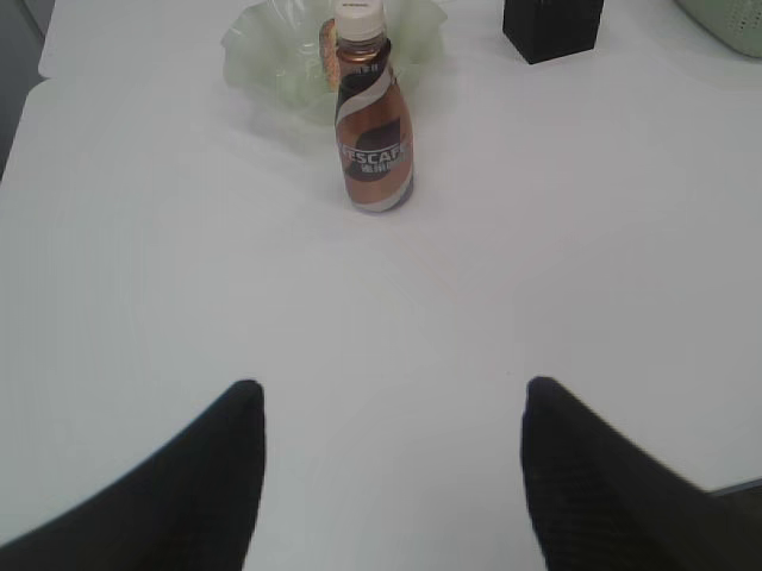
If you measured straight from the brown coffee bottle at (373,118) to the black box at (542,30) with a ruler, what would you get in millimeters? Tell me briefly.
Around 256 millimetres, point to point.
